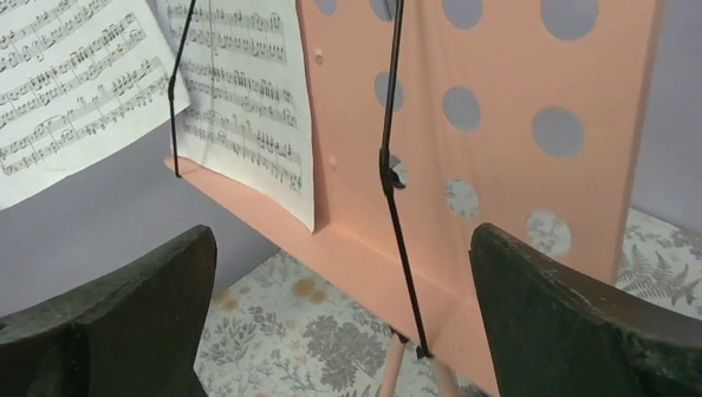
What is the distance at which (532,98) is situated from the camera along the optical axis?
0.612 feet

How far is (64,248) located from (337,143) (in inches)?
27.26

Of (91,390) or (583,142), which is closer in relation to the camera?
(91,390)

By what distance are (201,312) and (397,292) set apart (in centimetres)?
15.1

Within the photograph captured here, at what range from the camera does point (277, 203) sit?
36.4cm

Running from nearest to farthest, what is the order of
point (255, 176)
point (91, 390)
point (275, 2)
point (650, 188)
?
point (91, 390) → point (275, 2) → point (255, 176) → point (650, 188)

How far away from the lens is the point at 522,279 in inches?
4.20

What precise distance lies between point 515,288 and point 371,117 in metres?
0.163

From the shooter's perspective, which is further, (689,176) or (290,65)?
(689,176)

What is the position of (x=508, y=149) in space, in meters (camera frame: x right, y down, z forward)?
(0.063, -0.020, 0.204)

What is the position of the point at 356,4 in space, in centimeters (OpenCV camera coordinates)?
(0.2, -9.2, 23.8)

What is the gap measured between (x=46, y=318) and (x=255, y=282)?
90.4 centimetres

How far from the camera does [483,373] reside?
0.224 m

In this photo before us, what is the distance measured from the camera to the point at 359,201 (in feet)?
0.970

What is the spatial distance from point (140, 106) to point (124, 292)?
14.58 inches

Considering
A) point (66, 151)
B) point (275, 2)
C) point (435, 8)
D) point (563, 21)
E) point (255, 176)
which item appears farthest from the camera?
point (66, 151)

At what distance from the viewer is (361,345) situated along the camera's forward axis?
79.8 cm

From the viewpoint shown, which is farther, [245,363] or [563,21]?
[245,363]

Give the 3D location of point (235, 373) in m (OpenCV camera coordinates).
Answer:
(-0.184, 0.279, 0.826)

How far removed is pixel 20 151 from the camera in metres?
0.422

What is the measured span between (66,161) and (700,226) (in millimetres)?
833

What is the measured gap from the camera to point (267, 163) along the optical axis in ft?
1.177

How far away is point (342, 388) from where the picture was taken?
0.752 metres
